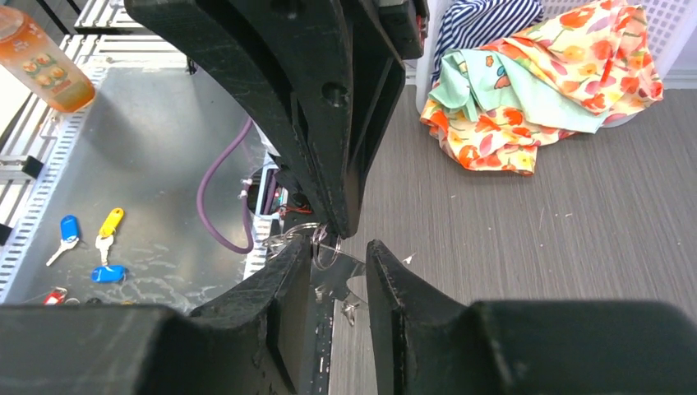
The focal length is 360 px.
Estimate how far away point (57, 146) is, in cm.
60.5
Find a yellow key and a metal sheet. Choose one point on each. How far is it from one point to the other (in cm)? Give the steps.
Yellow key: pixel (108, 230), depth ≈ 52.7 cm
Metal sheet: pixel (163, 123), depth ≈ 61.8 cm
Gap across the image ≈ 18.3 cm
Depth gap = 61.8 − 52.7 = 9.1 cm
Total distance = √(gap across the image² + depth gap²) = √(18.3² + 9.1²) = 20.4 cm
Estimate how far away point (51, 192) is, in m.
0.567
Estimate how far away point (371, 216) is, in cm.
52.7
